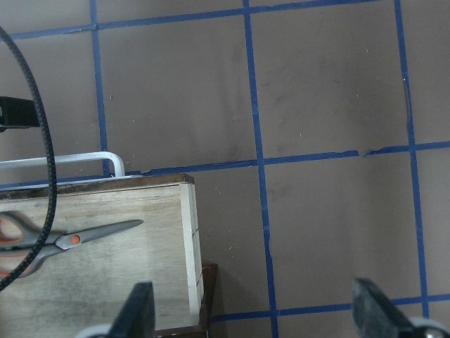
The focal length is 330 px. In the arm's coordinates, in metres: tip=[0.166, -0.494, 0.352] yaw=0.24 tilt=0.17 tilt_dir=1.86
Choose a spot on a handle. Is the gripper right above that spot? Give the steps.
Handle: pixel (10, 257)
Spot straight below the gripper: (238, 220)
Gap right in the image ~ -0.280 m
Gap up in the image ~ -0.028 m
Image right, in the arm's axes = (cos(yaw), sin(yaw)) = (cos(0.24), sin(0.24)) = (0.971, 0.238)
Image up, in the arm's axes = (-sin(yaw), cos(yaw)) = (-0.238, 0.971)
Move = gap right * image right + gap up * image up = -0.280 * (0.971, 0.238) + (-0.028) * (-0.238, 0.971) = (-0.265, -0.094) m
New position = tip + move = (0.166, -0.494) + (-0.265, -0.094) = (-0.099, -0.588) m
Distance to move = sqrt((-0.265)**2 + (-0.094)**2) = 0.281 m
Lined up (within 0.02 m)? 0.281 >= 0.02, so no
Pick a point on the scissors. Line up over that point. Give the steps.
Scissors: pixel (17, 236)
Spot straight below the gripper: (238, 220)
Gap right in the image ~ -0.268 m
Gap up in the image ~ -0.003 m
Image right, in the arm's axes = (cos(yaw), sin(yaw)) = (cos(0.24), sin(0.24)) = (0.971, 0.238)
Image up, in the arm's axes = (-sin(yaw), cos(yaw)) = (-0.238, 0.971)
Move = gap right * image right + gap up * image up = -0.268 * (0.971, 0.238) + (-0.003) * (-0.238, 0.971) = (-0.260, -0.067) m
New position = tip + move = (0.166, -0.494) + (-0.260, -0.067) = (-0.094, -0.561) m
Distance to move = sqrt((-0.260)**2 + (-0.067)**2) = 0.268 m
Lined up before moving (within 0.02 m)? 0.268 >= 0.02, so no
